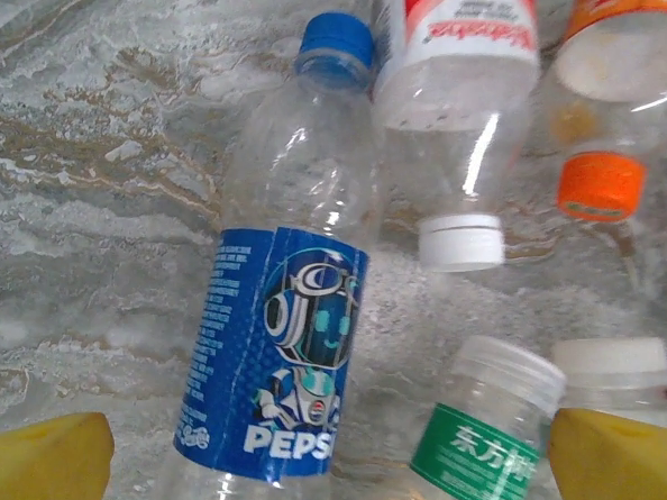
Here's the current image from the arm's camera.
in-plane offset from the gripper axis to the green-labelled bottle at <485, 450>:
Right: 5.4 cm / down: 4.9 cm.
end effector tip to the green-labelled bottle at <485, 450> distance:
8.4 cm.
